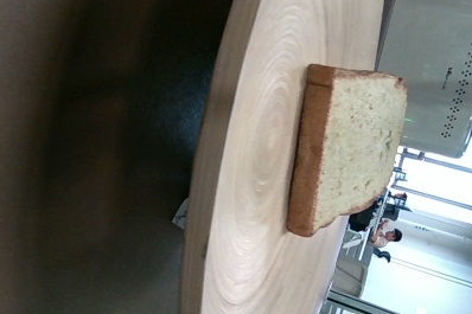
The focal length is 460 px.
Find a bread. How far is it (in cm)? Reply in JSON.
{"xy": [354, 109], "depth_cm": 22.7}
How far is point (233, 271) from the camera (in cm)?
19.1
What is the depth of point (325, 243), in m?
0.300
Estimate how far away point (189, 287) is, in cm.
12.8
